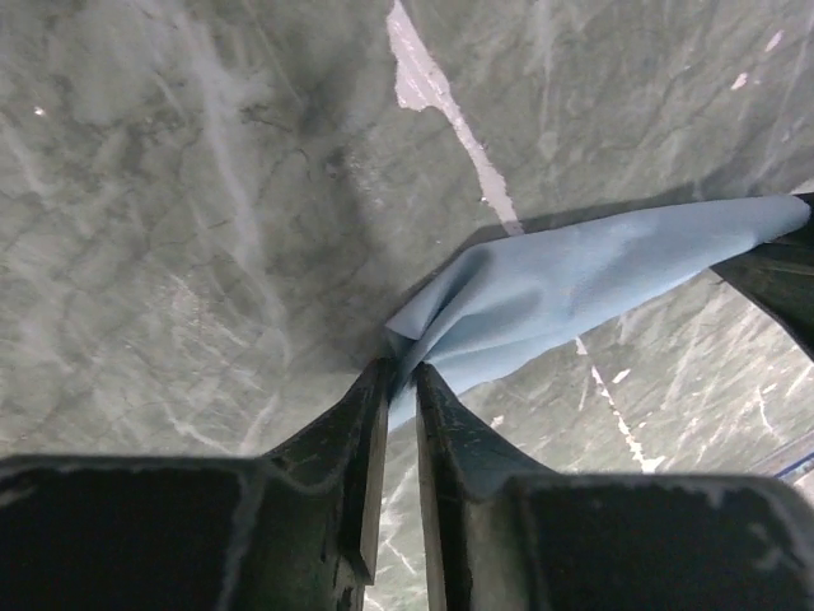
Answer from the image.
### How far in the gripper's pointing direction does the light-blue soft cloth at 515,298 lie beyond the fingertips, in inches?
0.5 inches ahead.

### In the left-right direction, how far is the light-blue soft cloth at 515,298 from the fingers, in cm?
Maybe 3.0 centimetres to the right.

